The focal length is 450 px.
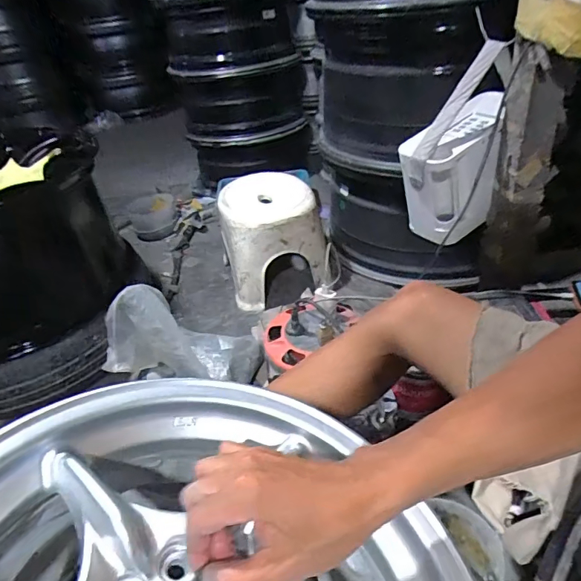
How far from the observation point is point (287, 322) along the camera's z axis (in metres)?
0.861

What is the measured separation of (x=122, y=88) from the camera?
1.873m

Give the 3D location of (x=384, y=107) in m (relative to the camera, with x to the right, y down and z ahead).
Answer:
(0.178, -0.347, 0.849)

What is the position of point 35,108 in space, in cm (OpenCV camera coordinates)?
(-117.1, -83.3, 205.6)

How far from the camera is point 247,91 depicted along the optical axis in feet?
4.219

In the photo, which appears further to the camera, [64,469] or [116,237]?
[116,237]

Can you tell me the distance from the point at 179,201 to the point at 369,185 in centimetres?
70.5

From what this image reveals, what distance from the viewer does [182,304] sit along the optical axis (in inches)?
43.18

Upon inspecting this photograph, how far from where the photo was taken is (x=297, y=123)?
4.660 ft

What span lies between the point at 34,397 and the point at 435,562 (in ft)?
2.528

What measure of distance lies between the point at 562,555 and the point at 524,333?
0.726ft

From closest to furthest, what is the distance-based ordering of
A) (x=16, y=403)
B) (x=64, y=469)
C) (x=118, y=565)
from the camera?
1. (x=118, y=565)
2. (x=64, y=469)
3. (x=16, y=403)

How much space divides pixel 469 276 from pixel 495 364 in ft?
1.815

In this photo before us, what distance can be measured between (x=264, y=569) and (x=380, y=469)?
99 mm

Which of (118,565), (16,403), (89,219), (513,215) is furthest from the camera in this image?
(89,219)

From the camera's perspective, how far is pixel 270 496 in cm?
29.0

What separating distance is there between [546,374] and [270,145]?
4.028 ft

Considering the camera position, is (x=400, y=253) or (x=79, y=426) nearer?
(x=79, y=426)

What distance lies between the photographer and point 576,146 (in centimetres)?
127.3

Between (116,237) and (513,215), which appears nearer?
(513,215)

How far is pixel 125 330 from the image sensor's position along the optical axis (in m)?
0.763

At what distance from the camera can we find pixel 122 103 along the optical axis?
2.010 m

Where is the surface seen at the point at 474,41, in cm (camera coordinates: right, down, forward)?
(30.8, -41.6, 75.0)
